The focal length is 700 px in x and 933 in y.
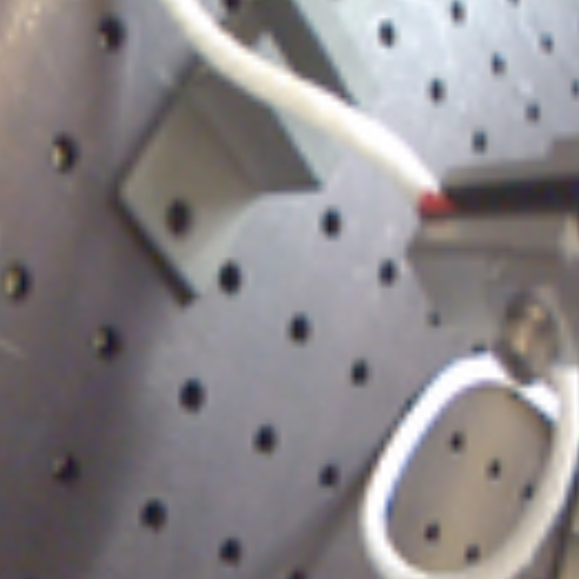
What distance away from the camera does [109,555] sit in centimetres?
16.2

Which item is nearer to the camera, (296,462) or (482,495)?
(296,462)

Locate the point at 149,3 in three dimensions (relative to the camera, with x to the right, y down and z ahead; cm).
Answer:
(-3.4, -5.2, 16.1)

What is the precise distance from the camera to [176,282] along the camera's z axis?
169mm

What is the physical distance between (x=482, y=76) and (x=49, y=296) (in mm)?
157

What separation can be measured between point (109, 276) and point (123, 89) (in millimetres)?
33

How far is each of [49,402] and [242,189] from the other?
62mm

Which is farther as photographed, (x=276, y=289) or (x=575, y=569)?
(x=575, y=569)

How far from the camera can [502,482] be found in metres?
0.25

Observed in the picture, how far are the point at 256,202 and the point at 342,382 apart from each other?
0.157 ft

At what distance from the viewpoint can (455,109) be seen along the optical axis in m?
0.23

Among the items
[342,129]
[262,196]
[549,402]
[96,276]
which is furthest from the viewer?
[549,402]

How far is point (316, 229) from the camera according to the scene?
0.19 m

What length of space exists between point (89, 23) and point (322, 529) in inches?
4.80

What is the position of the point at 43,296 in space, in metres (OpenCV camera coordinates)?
(-0.055, 0.001, 0.150)

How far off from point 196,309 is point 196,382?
0.56 inches

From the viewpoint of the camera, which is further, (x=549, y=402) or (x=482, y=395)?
(x=549, y=402)

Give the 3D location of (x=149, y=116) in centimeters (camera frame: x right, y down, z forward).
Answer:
(-3.3, -3.1, 16.3)

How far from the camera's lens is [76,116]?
15.2 centimetres

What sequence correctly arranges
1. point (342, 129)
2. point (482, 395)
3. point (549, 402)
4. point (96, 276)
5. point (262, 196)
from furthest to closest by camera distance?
point (549, 402) > point (482, 395) > point (262, 196) > point (96, 276) > point (342, 129)

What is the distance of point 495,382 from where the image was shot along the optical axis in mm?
243

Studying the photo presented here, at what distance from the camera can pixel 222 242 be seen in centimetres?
17.2

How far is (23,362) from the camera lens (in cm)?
14.8
